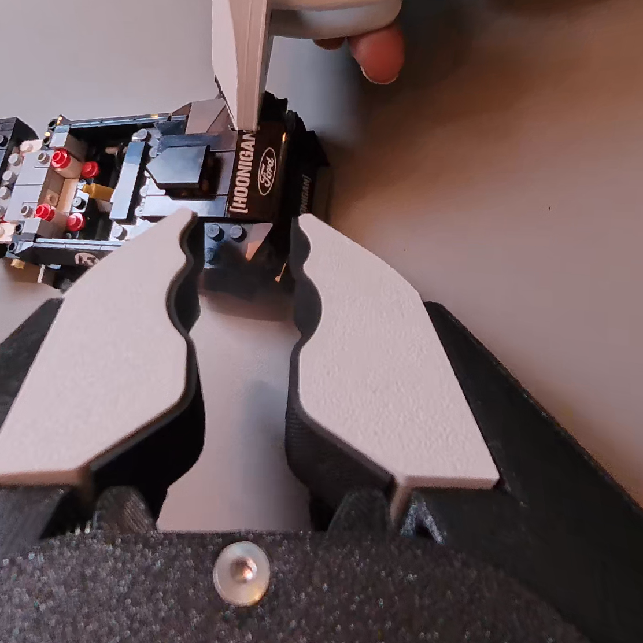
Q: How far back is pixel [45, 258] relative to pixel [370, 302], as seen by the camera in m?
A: 0.065 m.
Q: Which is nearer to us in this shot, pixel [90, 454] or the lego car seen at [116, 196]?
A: Pixel [90, 454].
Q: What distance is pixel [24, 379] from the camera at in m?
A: 0.071 m.
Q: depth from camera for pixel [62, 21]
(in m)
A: 0.219 m.
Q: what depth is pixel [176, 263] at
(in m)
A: 0.098 m.
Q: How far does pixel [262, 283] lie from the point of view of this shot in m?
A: 0.164 m.
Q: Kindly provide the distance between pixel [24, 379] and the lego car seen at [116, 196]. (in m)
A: 0.104 m.
